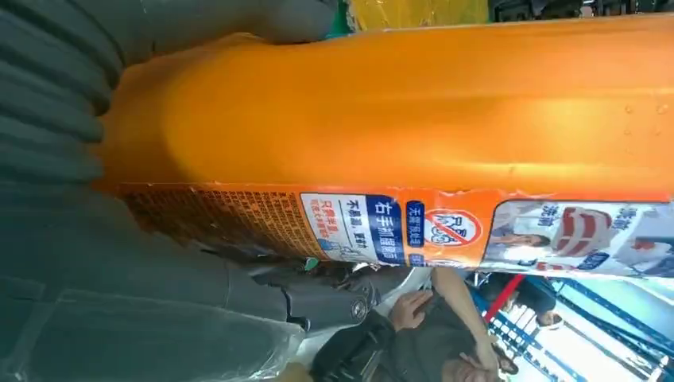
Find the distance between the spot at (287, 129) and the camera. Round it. 3 inches
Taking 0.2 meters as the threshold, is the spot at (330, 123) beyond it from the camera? no
